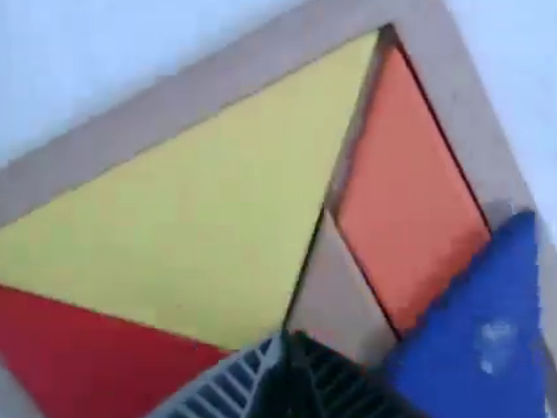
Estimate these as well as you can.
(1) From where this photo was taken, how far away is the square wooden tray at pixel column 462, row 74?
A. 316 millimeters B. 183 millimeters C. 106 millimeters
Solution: C. 106 millimeters
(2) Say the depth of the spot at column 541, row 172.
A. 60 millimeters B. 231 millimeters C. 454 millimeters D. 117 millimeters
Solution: D. 117 millimeters
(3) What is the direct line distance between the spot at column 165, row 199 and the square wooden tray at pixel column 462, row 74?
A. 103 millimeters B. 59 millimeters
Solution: B. 59 millimeters
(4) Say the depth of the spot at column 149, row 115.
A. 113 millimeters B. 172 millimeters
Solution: A. 113 millimeters
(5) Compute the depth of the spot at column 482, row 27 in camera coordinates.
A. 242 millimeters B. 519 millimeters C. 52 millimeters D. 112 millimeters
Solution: D. 112 millimeters
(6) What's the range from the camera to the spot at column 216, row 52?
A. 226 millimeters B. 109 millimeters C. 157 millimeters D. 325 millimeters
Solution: B. 109 millimeters
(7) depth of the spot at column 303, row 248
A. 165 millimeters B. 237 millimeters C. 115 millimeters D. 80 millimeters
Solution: C. 115 millimeters
